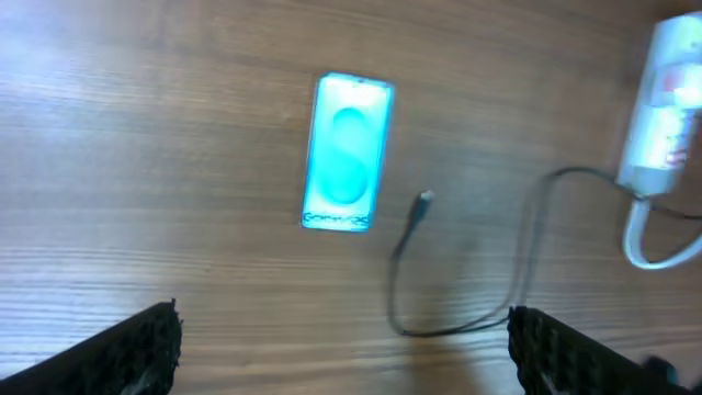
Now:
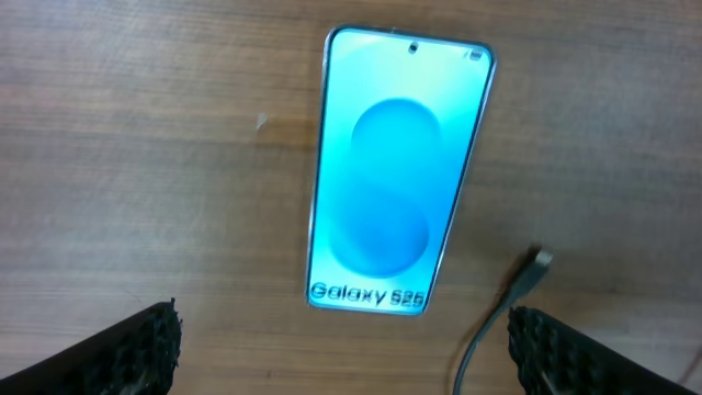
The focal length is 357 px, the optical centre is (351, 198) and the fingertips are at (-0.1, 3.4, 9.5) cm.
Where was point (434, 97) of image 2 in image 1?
[366, 108]
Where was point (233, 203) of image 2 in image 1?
[263, 163]
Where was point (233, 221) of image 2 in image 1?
[262, 173]
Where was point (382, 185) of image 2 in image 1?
[344, 152]
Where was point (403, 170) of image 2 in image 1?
[353, 145]
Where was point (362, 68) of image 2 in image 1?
[334, 93]
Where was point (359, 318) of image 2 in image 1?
[330, 237]
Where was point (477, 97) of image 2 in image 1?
[387, 107]
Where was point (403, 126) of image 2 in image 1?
[352, 122]
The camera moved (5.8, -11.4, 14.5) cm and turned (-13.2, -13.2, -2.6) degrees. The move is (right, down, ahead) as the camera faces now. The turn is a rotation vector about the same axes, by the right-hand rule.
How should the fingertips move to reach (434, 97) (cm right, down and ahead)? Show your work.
Same point in image 1: (366, 108)
Lens distortion: small
With the camera's turn undone = (366, 108) rotated by (13.2, 13.2, 2.6) degrees = (463, 10)
Parallax in y = 10 - 97 = -87 px
Pixels from centre = 10 - 198 = -188 px
Depth = (focal length * move down - pixels from centre * move ahead) / parallax = (357 * (-11.4) - (-188) * 14.5) / (-87) = (-4069.8 - (-2726)) / (-87) = -1343.8 / (-87) = 15.4 cm
Right of the camera = (x - centre x) * depth / focal length = (434 - 351) * 15.4 / 357 = 3.6 cm
Down from the camera = (y - centre y) * depth / focal length = (97 - 198) * 15.4 / 357 = -4.4 cm
Offset = (right, down, depth) - fingertips = (3.6, -4.4, 15.4) - (-0.1, 3.4, 9.5) = (3.7, -7.8, 5.9) cm
Is that point where the fingertips would close? no
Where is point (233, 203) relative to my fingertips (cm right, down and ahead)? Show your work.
Same point in image 1: (263, 163)
Lens distortion: small
With the camera's turn undone = (263, 163) rotated by (13.2, 13.2, 2.6) degrees = (349, 76)
Parallax in y = 76 - 203 = -127 px
Pixels from centre = 76 - 198 = -122 px
Depth = (focal length * move down - pixels from centre * move ahead) / parallax = (357 * (-11.4) - (-122) * 14.5) / (-127) = (-4069.8 - (-1769)) / (-127) = -2300.8 / (-127) = 18.1 cm
Right of the camera = (x - centre x) * depth / focal length = (233 - 351) * 18.1 / 357 = -6.0 cm
Down from the camera = (y - centre y) * depth / focal length = (203 - 198) * 18.1 / 357 = 0.3 cm
Offset = (right, down, depth) - fingertips = (-6.0, 0.3, 18.1) - (-0.1, 3.4, 9.5) = (-5.9, -3.1, 8.6) cm
Is that point where the fingertips would close? no
